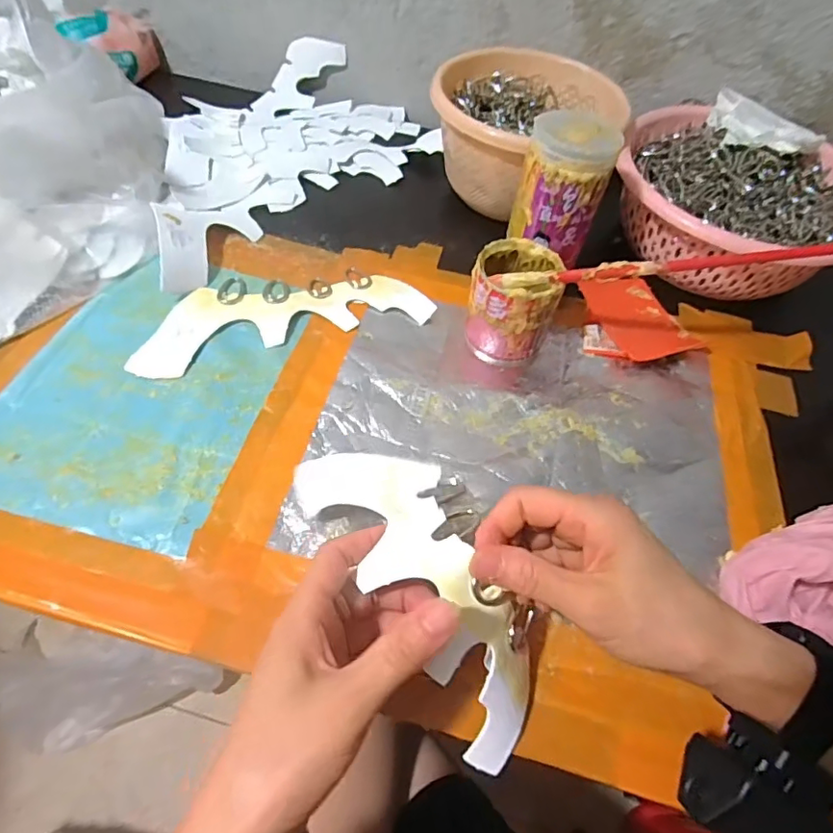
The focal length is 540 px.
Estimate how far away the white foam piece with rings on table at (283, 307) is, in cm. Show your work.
Opposite edges: (124, 370), (433, 302)
True size ≈ 25.5 cm
Size in pixels = √((433 − 124)² + (370 − 302)²) = 316 px
Distance = focal length × true size / size in pixels = 540 × 25.5 / 316 = 43.6 cm
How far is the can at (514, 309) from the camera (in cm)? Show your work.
Opposite edges: (513, 238), (513, 365)
True size ≈ 9.8 cm
Size in pixels = 365 − 238 = 127 px
Distance = focal length × true size / size in pixels = 540 × 9.8 / 127 = 41.7 cm
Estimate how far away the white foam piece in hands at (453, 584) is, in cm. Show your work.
Opposite edges: (301, 464), (500, 773)
True size ≈ 20.3 cm
Size in pixels = √((500 − 301)² + (773 − 464)²) = 368 px
Distance = focal length × true size / size in pixels = 540 × 20.3 / 368 = 29.8 cm
